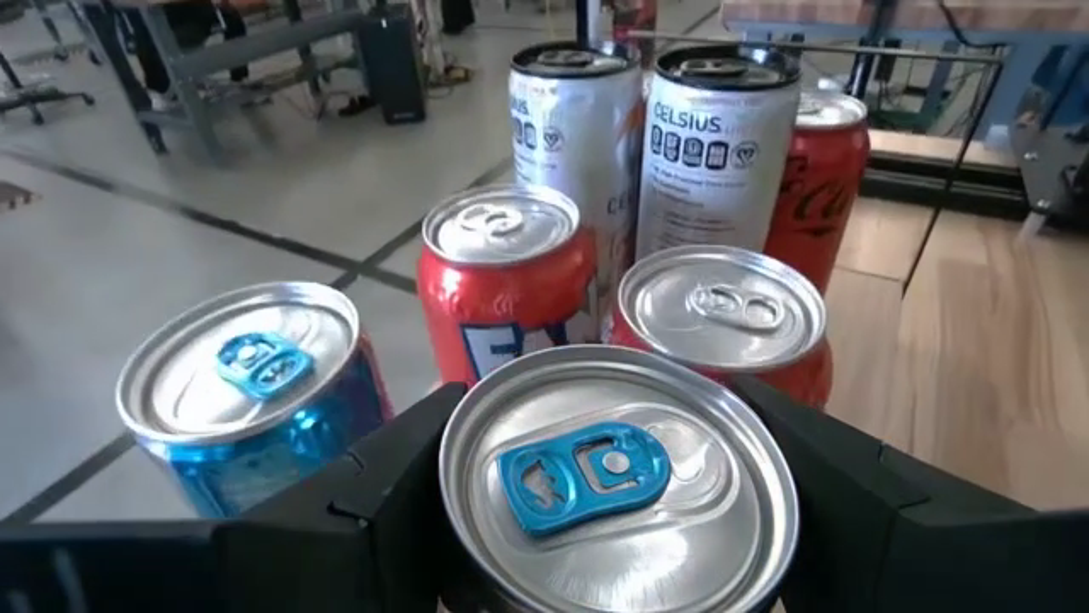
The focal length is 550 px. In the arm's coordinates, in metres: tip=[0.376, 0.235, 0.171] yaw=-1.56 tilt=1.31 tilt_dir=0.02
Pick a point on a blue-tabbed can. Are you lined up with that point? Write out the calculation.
Blue-tabbed can: pixel (616, 472)
Where the gripper would land, going straight down: (599, 408)
Gap right in the image ≈ 0.002 m
Gap up in the image ≈ -0.023 m
Image right, in the arm's axes = (cos(yaw), sin(yaw)) = (cos(-1.56), sin(-1.56)) = (0.011, -1.000)
Image up, in the arm's axes = (-sin(yaw), cos(yaw)) = (1.000, 0.011)
Move = gap right × image right + gap up × image up = 0.002 × (0.011, -1.000) + (-0.023) × (1.000, 0.011) = (-0.023, -0.002) m
Target = tip + move = (0.376, 0.235) + (-0.023, -0.002) = (0.353, 0.233) m
Distance to move = √((-0.023)² + (-0.002)²) = 0.023 m
Lined up (within 0.02 m)? 0.023 ≥ 0.02, so no
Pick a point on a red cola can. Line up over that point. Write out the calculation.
Red cola can: pixel (824, 171)
Where the gripper would land, going straight down: (599, 408)
Gap right in the image ≈ 0.116 m
Gap up in the image ≈ 0.165 m
Image right, in the arm's axes = (cos(yaw), sin(yaw)) = (cos(-1.56), sin(-1.56)) = (0.011, -1.000)
Image up, in the arm's axes = (-sin(yaw), cos(yaw)) = (1.000, 0.011)
Move = gap right × image right + gap up × image up = 0.116 × (0.011, -1.000) + 0.165 × (1.000, 0.011) = (0.166, -0.114) m
Target = tip + move = (0.376, 0.235) + (0.166, -0.114) = (0.542, 0.121) m
Distance to move = √(0.166² + (-0.114)²) = 0.201 m
Lined up before the move (within 0.02 m)? 0.201 ≥ 0.02, so no
